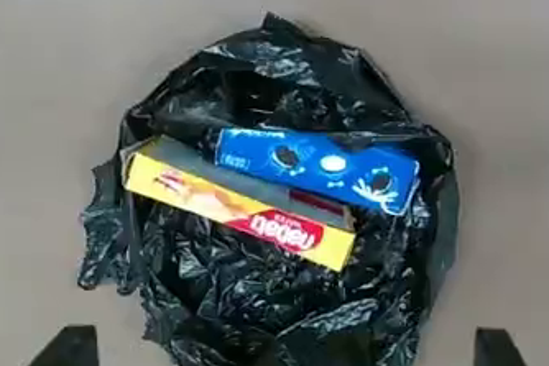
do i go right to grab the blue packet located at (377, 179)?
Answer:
yes
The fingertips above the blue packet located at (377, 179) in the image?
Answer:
no
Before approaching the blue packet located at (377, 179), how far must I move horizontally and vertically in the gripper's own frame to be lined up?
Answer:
right by 4.9 cm; down by 4.3 cm
